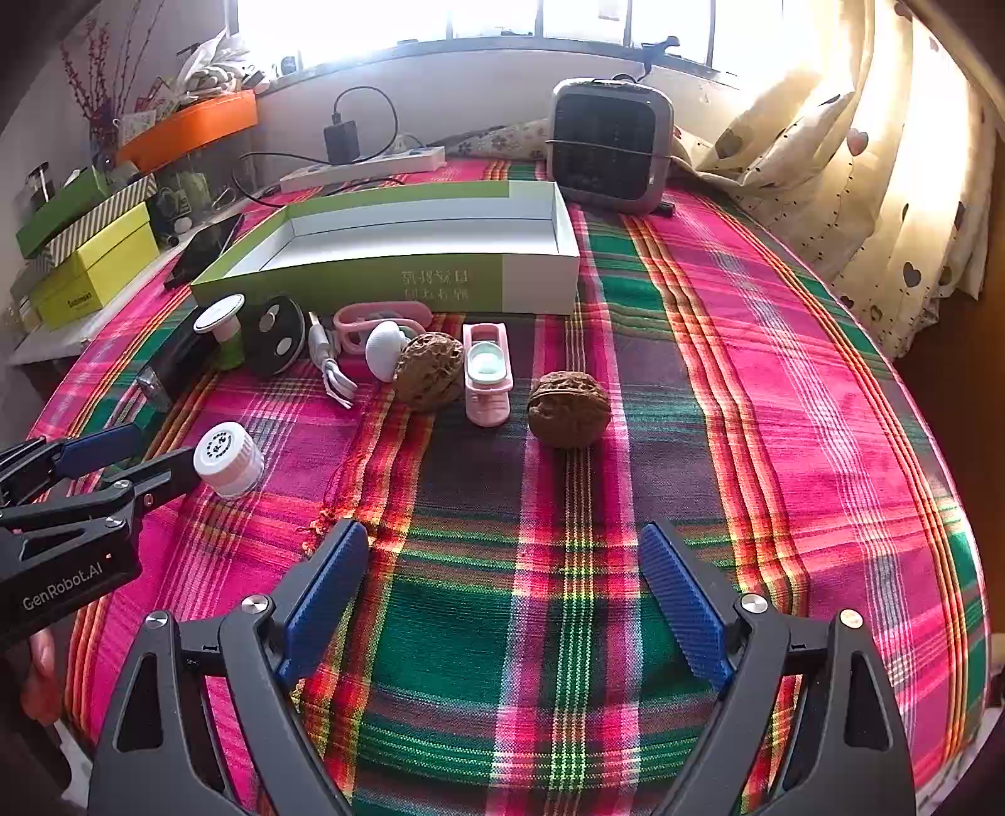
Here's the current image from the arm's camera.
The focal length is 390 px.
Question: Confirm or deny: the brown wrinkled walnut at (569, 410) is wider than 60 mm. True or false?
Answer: false

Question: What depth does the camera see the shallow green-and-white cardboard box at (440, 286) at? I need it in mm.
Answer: 187 mm

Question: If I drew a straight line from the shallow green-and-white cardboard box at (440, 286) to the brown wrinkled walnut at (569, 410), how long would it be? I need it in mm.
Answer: 101 mm

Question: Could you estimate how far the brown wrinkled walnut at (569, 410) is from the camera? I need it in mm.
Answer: 131 mm

